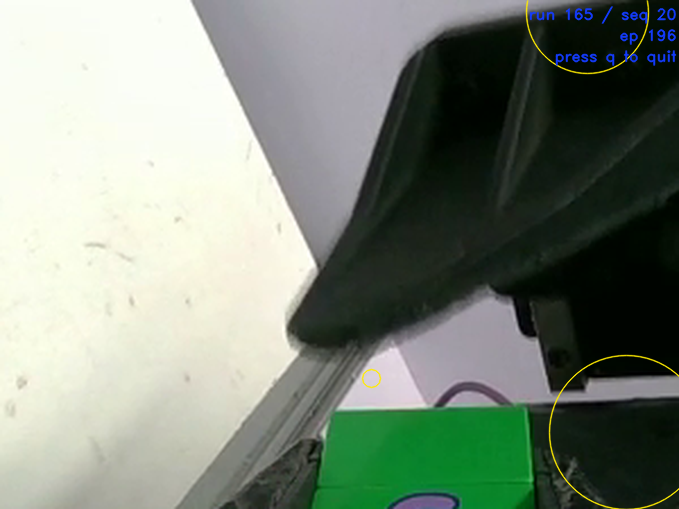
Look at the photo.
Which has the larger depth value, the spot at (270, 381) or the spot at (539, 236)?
the spot at (270, 381)
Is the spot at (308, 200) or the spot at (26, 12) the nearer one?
the spot at (26, 12)
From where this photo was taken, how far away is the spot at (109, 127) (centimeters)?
56.0 cm
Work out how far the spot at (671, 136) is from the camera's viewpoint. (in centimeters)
13.1 cm
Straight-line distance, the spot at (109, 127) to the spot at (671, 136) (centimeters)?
47.0 cm
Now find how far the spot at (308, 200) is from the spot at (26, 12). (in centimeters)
30.4 cm
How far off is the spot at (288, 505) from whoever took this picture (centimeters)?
11.3 cm
